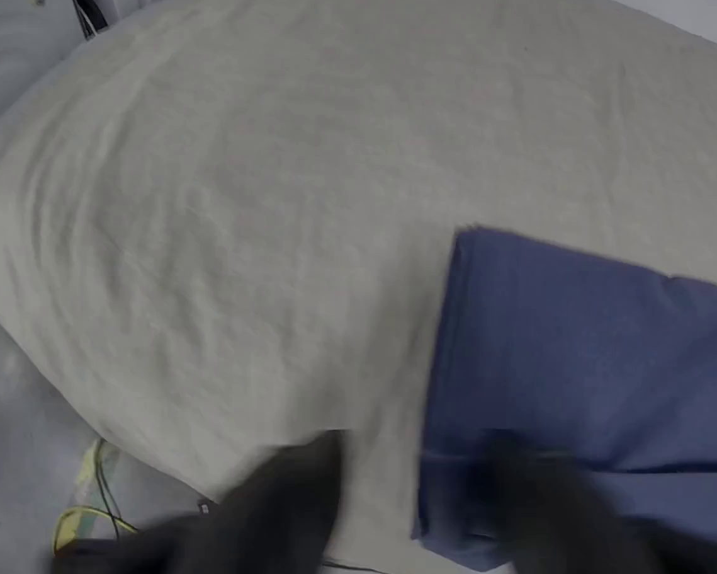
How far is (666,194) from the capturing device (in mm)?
180

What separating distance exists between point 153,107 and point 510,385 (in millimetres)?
348

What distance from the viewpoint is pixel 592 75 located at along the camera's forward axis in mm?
260

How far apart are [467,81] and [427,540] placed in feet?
1.00

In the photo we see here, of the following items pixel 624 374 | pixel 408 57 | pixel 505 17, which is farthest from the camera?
pixel 505 17

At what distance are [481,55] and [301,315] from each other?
0.945 ft

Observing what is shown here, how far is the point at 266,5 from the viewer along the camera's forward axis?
1.282 feet

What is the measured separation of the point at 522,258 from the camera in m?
0.16

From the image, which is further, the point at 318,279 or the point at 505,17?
the point at 505,17

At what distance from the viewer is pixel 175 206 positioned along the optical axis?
7.72 inches

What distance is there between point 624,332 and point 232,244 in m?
0.21

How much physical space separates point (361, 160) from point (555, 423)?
17.3 centimetres

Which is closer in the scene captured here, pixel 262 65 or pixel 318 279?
pixel 318 279

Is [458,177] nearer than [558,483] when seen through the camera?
No

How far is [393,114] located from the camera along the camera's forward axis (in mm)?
225

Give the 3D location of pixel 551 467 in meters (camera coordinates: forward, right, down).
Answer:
(0.087, 0.055, 0.055)

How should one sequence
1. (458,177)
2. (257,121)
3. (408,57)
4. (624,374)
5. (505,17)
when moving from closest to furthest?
(624,374), (458,177), (257,121), (408,57), (505,17)

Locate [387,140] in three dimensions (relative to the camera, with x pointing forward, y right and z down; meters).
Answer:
(0.210, 0.016, -0.091)

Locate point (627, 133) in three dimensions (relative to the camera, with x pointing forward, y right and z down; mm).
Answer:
(213, 212, -125)

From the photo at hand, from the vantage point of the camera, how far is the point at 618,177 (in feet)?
0.62

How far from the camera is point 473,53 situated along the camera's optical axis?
275 millimetres

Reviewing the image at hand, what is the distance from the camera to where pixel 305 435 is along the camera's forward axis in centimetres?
13.6

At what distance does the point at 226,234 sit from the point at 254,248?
2.1 cm
